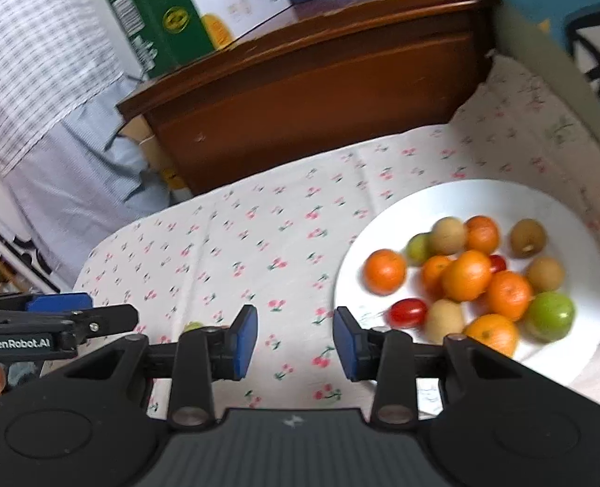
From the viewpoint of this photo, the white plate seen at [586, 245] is 18.8 centimetres away.
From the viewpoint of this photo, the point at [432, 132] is 35.5 centimetres away.
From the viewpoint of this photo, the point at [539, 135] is 23.6 centimetres away.
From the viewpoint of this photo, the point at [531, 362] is 16.4 centimetres away.
